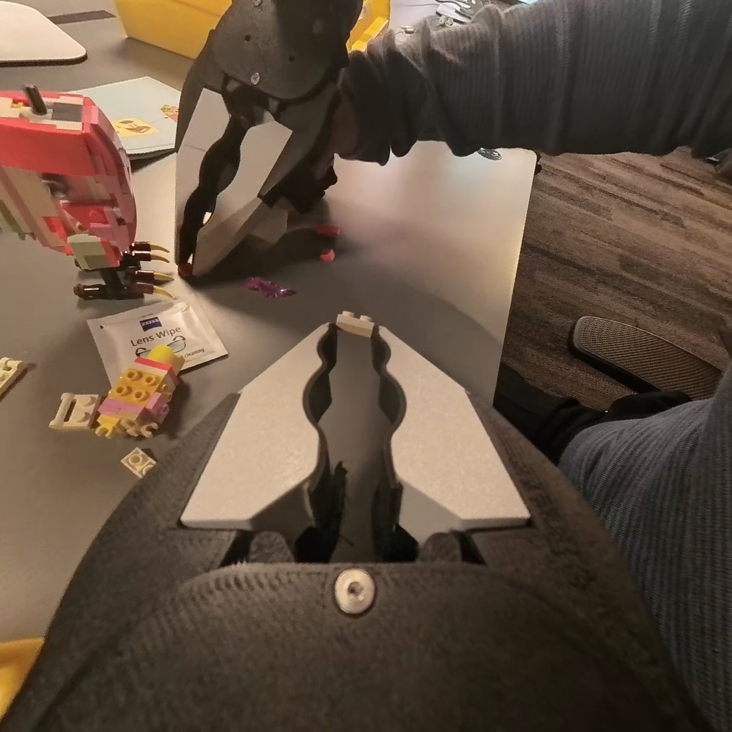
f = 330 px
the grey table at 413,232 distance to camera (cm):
29.6
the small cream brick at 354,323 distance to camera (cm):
14.3
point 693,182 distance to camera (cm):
265.4
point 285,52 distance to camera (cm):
17.9
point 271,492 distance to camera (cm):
6.8
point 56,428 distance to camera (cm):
14.4
